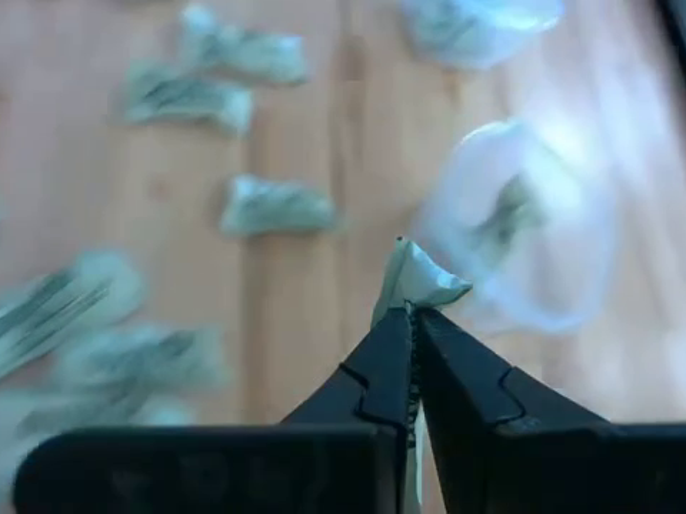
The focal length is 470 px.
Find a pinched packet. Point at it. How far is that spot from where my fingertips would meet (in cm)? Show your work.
Where the fingertips would meet: at (423, 333), depth: about 10.9 cm
Pinched packet: at (87, 294), depth: about 16.0 cm
Ahead = object depth - fingertip depth = 16.0 - 10.9 = 5.1 cm
Right of the fingertips: about -11.1 cm
Down from the fingertips: about -0.4 cm
Total distance = sqrt(ahead^2 + right^2 + down^2) = sqrt(5.1^2 + (-11.1)^2 + (-0.4)^2) = 12.2 cm
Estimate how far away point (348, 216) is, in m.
0.23
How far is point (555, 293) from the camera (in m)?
0.27
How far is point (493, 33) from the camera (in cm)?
26.3
